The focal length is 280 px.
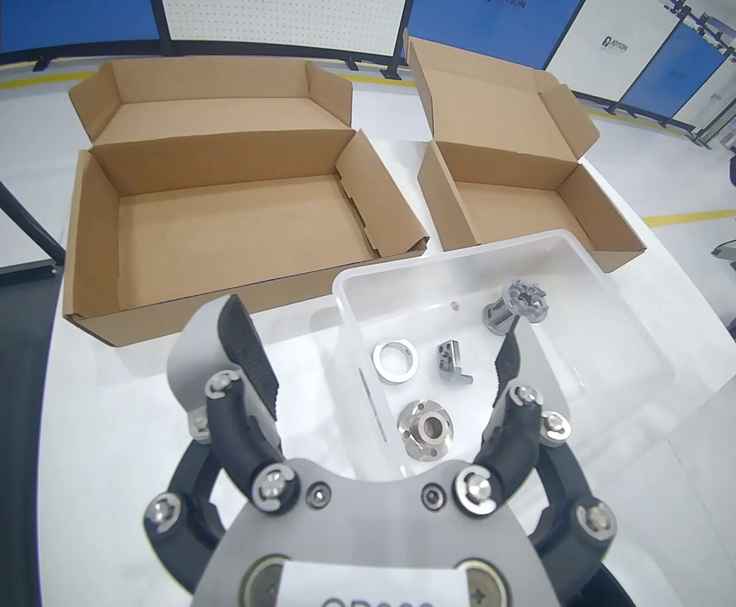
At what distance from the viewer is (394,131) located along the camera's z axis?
1582 millimetres

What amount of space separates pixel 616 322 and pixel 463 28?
2.571 m

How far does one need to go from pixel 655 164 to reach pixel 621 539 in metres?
3.637

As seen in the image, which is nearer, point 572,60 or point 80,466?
point 80,466

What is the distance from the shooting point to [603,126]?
2.504 meters

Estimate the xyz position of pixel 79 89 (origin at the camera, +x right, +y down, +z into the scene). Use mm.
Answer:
(-328, -246, 275)

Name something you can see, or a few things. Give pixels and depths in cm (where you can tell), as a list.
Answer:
- round hub (425, 428): 26.3 cm
- clear tray (439, 260)
- shiny ring (395, 360)
- little bent bracket (452, 362): 29.0 cm

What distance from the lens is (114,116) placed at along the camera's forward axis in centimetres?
34.9

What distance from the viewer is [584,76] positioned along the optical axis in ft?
7.985

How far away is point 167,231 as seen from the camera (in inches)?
12.66

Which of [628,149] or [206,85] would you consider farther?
[628,149]

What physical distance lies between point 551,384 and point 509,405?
19mm

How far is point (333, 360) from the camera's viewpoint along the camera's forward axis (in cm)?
29.1

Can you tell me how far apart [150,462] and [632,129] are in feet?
14.691

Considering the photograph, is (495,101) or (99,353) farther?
(495,101)

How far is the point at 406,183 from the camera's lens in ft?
1.469

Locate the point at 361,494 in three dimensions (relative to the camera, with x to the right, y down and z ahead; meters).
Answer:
(-0.001, 0.042, 0.061)

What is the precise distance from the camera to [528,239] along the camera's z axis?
11.80 inches
